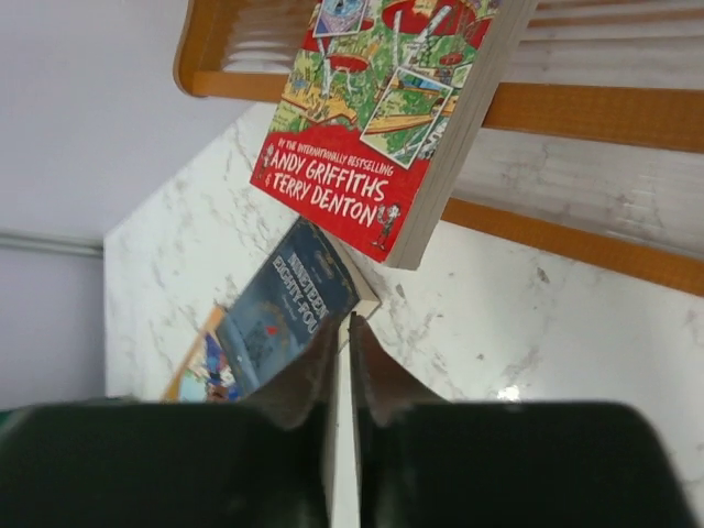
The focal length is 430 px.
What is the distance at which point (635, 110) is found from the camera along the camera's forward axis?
0.155 meters

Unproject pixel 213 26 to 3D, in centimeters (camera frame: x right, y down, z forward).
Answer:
(-12.1, -21.1, 37.8)

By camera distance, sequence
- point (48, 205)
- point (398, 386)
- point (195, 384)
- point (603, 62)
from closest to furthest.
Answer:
1. point (398, 386)
2. point (603, 62)
3. point (195, 384)
4. point (48, 205)

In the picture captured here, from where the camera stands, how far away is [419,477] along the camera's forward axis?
32 millimetres

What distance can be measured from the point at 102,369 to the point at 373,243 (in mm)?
879

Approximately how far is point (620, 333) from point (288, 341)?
306 millimetres

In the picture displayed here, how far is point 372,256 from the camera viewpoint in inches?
7.76

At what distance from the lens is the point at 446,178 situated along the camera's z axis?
0.629 feet

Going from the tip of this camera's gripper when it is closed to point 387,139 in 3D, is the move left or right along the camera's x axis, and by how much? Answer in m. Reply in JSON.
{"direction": "right", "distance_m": 0.020}

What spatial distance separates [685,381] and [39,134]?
751mm

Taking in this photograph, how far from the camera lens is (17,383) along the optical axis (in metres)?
0.764

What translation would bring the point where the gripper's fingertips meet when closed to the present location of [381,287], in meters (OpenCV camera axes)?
(0.032, 0.001, 0.271)

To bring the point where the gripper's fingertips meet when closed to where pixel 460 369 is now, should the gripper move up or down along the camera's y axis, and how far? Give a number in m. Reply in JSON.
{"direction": "down", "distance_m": 0.066}

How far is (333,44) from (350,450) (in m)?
0.358

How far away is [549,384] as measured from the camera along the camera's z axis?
31.2cm

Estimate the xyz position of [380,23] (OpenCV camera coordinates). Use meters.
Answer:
(0.015, -0.121, 0.214)

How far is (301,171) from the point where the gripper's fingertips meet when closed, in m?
0.121

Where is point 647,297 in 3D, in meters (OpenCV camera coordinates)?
(0.195, 0.021, 0.279)

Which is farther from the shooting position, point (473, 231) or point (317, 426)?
point (473, 231)

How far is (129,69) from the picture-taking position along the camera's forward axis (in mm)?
507

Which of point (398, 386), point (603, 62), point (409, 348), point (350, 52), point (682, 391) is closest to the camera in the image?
point (398, 386)

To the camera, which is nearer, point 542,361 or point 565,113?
point 565,113

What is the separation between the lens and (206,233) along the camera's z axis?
0.641 m

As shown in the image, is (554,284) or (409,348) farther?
(409,348)

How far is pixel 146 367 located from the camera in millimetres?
720

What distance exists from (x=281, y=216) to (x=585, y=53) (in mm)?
351

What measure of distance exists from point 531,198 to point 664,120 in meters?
0.186
